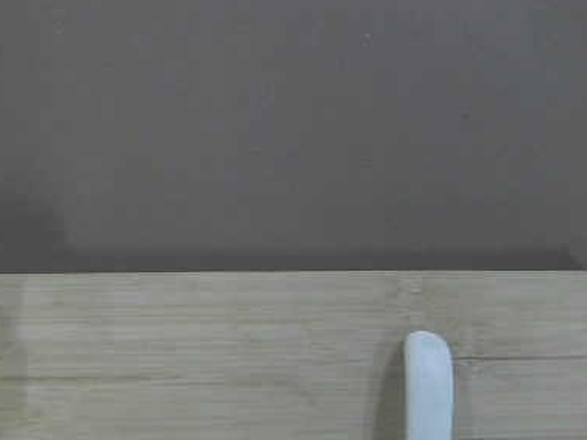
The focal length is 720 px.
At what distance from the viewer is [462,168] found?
310 millimetres

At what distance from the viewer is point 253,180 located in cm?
29.4

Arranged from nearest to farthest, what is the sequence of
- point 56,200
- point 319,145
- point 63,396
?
point 63,396, point 56,200, point 319,145

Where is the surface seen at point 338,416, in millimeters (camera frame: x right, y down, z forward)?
(17, 75, 275)

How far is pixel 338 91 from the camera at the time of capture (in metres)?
0.30

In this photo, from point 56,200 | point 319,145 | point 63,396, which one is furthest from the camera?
point 319,145

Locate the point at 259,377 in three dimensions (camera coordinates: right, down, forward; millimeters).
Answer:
(-13, 60, 272)

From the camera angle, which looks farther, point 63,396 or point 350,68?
point 350,68

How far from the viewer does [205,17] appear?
0.30m

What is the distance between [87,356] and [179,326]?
0.118ft

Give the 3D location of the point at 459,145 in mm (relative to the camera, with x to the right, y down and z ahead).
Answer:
(70, -32, 311)

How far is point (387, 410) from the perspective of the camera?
0.914 feet

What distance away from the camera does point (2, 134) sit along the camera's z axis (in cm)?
27.8

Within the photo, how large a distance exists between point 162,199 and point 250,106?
53 mm

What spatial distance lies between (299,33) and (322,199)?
2.78 inches

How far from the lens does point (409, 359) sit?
0.27 meters

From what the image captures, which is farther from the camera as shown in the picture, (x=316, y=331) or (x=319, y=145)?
(x=319, y=145)

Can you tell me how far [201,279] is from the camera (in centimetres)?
27.2

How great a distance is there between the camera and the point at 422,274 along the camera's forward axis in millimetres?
286

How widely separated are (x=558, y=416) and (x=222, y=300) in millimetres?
138

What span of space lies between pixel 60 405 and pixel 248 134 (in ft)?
0.42

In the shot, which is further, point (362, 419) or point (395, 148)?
point (395, 148)

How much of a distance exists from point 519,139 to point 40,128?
200 millimetres
